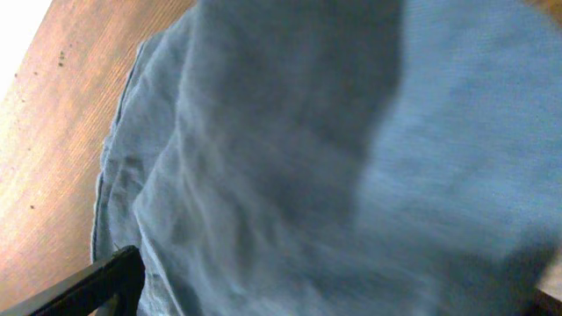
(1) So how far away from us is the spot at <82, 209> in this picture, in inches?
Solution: 8.6 inches.
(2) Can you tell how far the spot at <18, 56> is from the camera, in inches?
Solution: 10.5 inches.
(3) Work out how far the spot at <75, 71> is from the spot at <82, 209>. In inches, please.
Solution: 4.3 inches.
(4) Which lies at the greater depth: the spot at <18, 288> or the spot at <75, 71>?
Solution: The spot at <18, 288>.
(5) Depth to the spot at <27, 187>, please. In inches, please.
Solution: 10.5 inches.
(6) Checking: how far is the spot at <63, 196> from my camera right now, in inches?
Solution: 9.2 inches.
